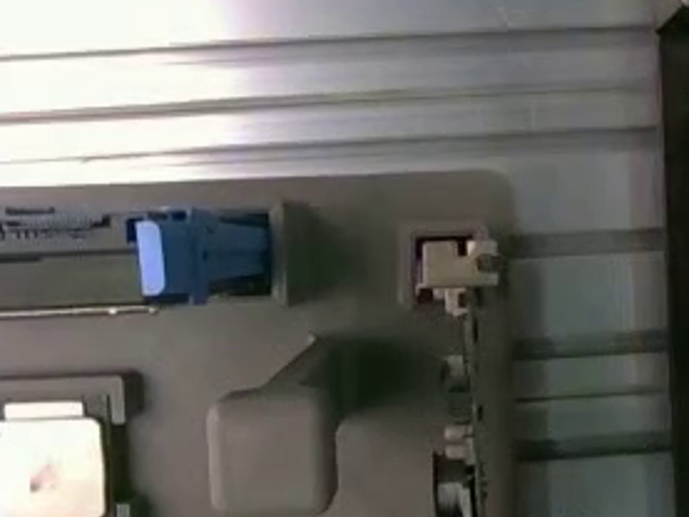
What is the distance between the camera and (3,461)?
14.75 inches

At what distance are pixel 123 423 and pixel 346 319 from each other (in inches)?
3.55

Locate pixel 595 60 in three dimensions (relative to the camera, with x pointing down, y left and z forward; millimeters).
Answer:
(-76, -97, 369)

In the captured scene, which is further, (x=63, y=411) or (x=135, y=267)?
(x=63, y=411)

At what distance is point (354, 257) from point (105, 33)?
12.8cm

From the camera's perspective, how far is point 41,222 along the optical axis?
233 mm

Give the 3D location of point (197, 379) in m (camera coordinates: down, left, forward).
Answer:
(0.046, 0.054, 0.384)

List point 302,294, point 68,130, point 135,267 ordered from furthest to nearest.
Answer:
1. point 68,130
2. point 302,294
3. point 135,267

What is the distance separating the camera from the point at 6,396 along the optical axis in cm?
37.8

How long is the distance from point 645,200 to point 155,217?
0.212 meters

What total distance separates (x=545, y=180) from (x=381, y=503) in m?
0.140

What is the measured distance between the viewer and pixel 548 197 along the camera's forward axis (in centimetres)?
37.3

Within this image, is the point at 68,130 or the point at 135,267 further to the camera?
the point at 68,130

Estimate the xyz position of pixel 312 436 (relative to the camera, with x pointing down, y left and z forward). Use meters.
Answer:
(0.042, 0.007, 0.238)

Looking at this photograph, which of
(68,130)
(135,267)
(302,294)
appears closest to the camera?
(135,267)

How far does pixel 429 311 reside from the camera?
14.74 inches

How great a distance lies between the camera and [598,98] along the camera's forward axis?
369 millimetres

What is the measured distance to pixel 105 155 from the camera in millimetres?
392

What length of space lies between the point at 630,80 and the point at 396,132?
0.304 ft

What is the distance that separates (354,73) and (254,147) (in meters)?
0.048

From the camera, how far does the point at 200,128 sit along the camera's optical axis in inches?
15.24

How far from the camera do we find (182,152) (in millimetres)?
388
